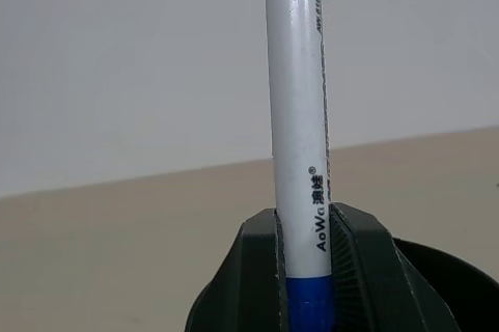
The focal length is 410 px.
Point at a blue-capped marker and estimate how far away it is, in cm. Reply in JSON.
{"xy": [296, 63], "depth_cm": 8.8}
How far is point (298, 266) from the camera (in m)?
0.087
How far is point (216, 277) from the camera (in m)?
0.072
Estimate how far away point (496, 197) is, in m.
0.445
